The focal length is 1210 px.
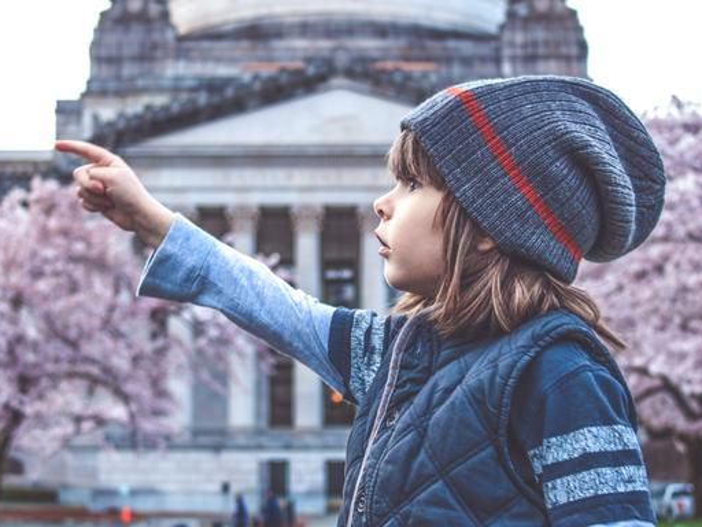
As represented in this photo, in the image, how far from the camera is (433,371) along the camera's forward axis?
3228 mm

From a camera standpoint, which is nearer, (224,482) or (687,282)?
(687,282)

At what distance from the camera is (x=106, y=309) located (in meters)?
32.9

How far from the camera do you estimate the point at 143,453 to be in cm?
5194

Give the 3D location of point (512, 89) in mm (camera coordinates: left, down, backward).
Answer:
(-423, -456, -3194)

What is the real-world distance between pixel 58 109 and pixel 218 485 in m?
23.0

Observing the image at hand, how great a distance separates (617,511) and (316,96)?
179 feet

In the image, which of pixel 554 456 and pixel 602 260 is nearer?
pixel 554 456

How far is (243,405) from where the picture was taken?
5387 centimetres

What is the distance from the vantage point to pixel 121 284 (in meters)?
35.4

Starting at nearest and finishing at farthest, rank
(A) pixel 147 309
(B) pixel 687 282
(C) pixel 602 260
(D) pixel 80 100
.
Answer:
(C) pixel 602 260 → (B) pixel 687 282 → (A) pixel 147 309 → (D) pixel 80 100

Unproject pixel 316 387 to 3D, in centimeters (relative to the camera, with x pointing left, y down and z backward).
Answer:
(158, 560, -5460)

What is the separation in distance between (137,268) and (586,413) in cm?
3457

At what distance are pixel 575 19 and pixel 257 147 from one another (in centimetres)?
2015

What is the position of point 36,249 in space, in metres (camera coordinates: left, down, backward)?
(8.60, -0.39, -32.91)

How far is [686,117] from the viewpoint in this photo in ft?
97.3

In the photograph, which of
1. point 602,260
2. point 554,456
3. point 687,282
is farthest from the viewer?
point 687,282

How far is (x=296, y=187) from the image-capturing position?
55427 mm

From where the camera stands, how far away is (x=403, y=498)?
9.85 ft

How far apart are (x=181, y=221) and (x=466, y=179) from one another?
3.28 ft

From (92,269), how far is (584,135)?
32.3m

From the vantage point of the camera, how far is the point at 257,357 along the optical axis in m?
54.9
